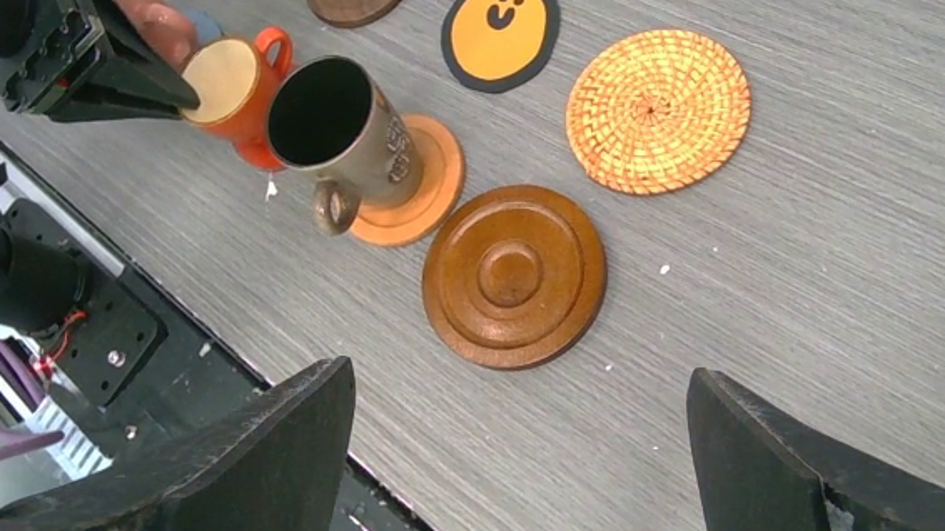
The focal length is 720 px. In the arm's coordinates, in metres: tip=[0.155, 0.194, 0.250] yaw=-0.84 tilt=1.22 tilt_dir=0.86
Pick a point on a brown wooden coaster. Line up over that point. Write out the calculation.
Brown wooden coaster: at (516, 261)
Spot straight below the gripper: (670, 475)
Gap right in the image ≈ -0.080 m
Gap up in the image ≈ 0.122 m
Image right, in the arm's axes = (cos(yaw), sin(yaw)) = (cos(-0.84), sin(-0.84)) = (0.667, -0.745)
Image up, in the arm's axes = (-sin(yaw), cos(yaw)) = (0.745, 0.667)
Move = gap right × image right + gap up × image up = -0.080 × (0.667, -0.745) + 0.122 × (0.745, 0.667) = (0.038, 0.141) m
Goal = tip + move = (0.155, 0.194) + (0.038, 0.141) = (0.193, 0.335) m
Distance to move = √(0.038² + 0.141²) = 0.146 m
Lined up before the move (within 0.02 m)? 0.146 ≥ 0.02, so no
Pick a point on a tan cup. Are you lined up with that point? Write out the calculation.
Tan cup: at (359, 169)
Spot straight below the gripper: (670, 475)
Gap right in the image ≈ -0.146 m
Gap up in the image ≈ 0.155 m
Image right, in the arm's axes = (cos(yaw), sin(yaw)) = (cos(-0.84), sin(-0.84)) = (0.667, -0.745)
Image up, in the arm's axes = (-sin(yaw), cos(yaw)) = (0.745, 0.667)
Move = gap right × image right + gap up × image up = -0.146 × (0.667, -0.745) + 0.155 × (0.745, 0.667) = (0.018, 0.212) m
Goal = tip + move = (0.155, 0.194) + (0.018, 0.212) = (0.173, 0.406) m
Distance to move = √(0.018² + 0.212²) = 0.213 m
Lined up (within 0.02 m)? 0.213 ≥ 0.02, so no
